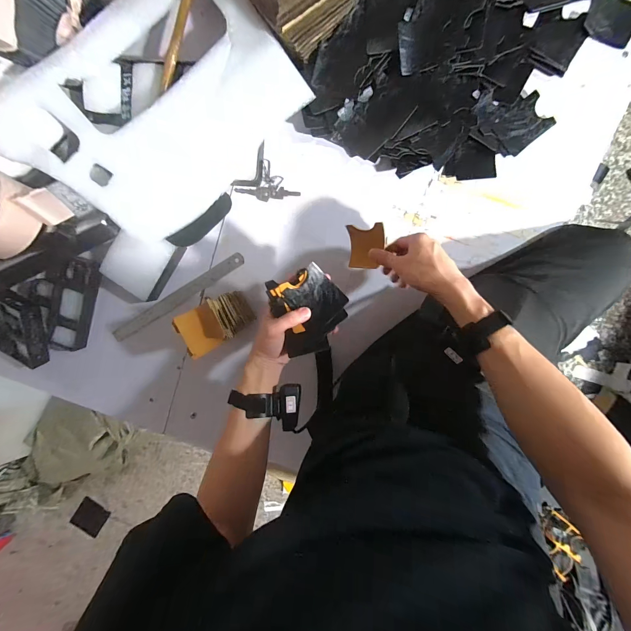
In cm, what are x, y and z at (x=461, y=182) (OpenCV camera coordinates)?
(26.2, -24.0, 52.0)

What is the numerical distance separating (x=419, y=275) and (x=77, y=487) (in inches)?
82.96

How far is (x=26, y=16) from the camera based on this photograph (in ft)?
1.361

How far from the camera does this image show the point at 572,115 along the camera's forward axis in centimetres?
47.7

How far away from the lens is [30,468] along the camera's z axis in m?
1.373

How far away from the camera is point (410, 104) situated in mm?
477

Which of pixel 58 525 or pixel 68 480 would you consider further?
pixel 58 525

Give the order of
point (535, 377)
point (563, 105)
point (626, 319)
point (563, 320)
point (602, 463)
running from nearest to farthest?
point (602, 463) < point (535, 377) < point (563, 320) < point (563, 105) < point (626, 319)

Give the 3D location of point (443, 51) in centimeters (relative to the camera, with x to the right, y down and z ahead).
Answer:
(20.1, -41.7, 45.3)

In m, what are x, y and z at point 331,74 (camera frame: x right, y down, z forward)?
(0.027, -0.406, 0.484)

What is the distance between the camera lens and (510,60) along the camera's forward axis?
46.6 cm

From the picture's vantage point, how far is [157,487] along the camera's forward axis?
1661 mm

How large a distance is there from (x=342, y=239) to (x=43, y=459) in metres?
1.756

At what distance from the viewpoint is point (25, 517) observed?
1686mm

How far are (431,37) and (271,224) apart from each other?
0.386 metres

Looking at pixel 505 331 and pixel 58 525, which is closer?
pixel 505 331

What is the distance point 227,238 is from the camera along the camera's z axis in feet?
1.879

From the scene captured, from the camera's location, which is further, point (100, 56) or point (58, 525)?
point (58, 525)

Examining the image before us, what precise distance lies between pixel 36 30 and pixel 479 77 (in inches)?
27.04

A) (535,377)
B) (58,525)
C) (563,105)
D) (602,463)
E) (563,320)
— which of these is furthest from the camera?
(58,525)

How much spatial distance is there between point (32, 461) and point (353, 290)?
1742 millimetres

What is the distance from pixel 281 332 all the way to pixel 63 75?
549 millimetres

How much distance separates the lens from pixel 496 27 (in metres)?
0.447
